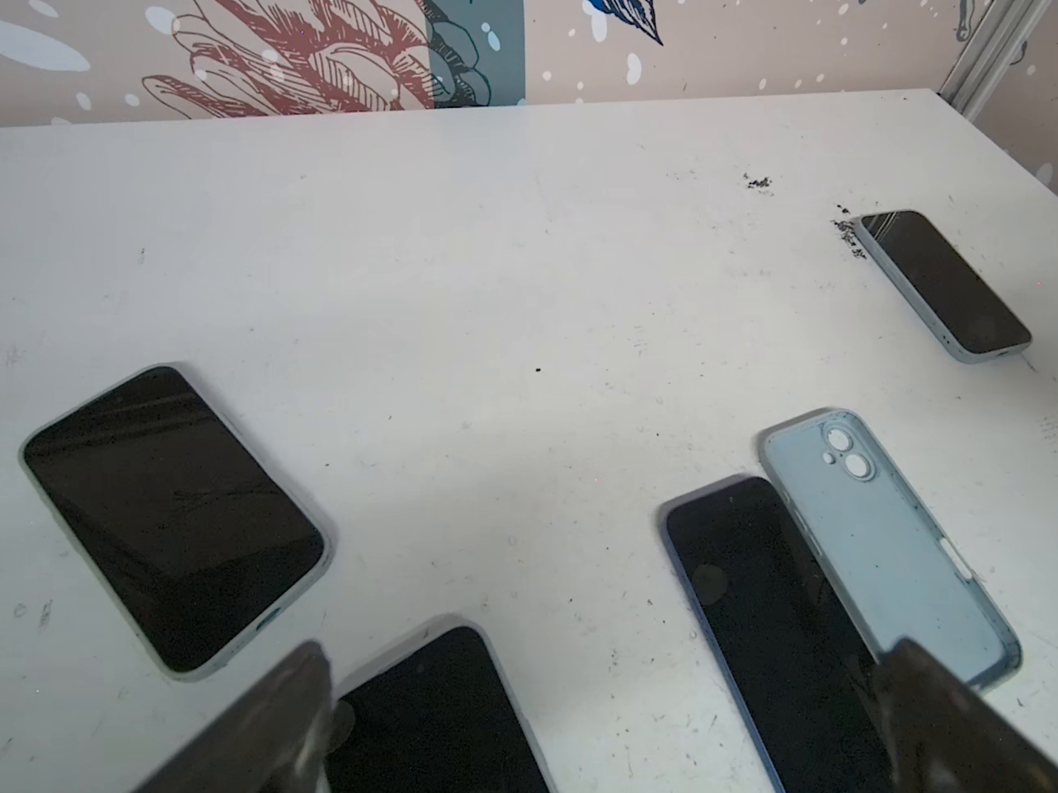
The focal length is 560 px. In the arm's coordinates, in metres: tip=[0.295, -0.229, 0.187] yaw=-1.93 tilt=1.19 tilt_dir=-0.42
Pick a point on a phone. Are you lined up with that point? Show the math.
Phone: pixel (201, 544)
Going straight down, the gripper lands at: (532, 780)
Gap right in the image ≈ -0.155 m
Gap up in the image ≈ 0.078 m
Image right, in the arm's axes = (cos(yaw), sin(yaw)) = (cos(-1.93), sin(-1.93)) = (-0.352, -0.936)
Image up, in the arm's axes = (-sin(yaw), cos(yaw)) = (0.936, -0.352)
Move = gap right × image right + gap up × image up = -0.155 × (-0.352, -0.936) + 0.078 × (0.936, -0.352) = (0.128, 0.118) m
Target = tip + move = (0.295, -0.229) + (0.128, 0.118) = (0.423, -0.111) m
Length of the move = √(0.128² + 0.118²) = 0.174 m
Lined up (within 0.02 m)? 0.174 ≥ 0.02, so no
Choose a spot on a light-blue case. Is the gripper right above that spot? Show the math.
Light-blue case: pixel (894, 565)
Going straight down, the gripper lands at: (532, 780)
Gap right in the image ≈ 0.193 m
Gap up in the image ≈ 0.095 m
Image right, in the arm's axes = (cos(yaw), sin(yaw)) = (cos(-1.93), sin(-1.93)) = (-0.352, -0.936)
Image up, in the arm's axes = (-sin(yaw), cos(yaw)) = (0.936, -0.352)
Move = gap right × image right + gap up × image up = 0.193 × (-0.352, -0.936) + 0.095 × (0.936, -0.352) = (0.021, -0.214) m
Target = tip + move = (0.295, -0.229) + (0.021, -0.214) = (0.316, -0.443) m
Length of the move = √(0.021² + (-0.214)²) = 0.215 m
Lined up (within 0.02 m)? 0.215 ≥ 0.02, so no
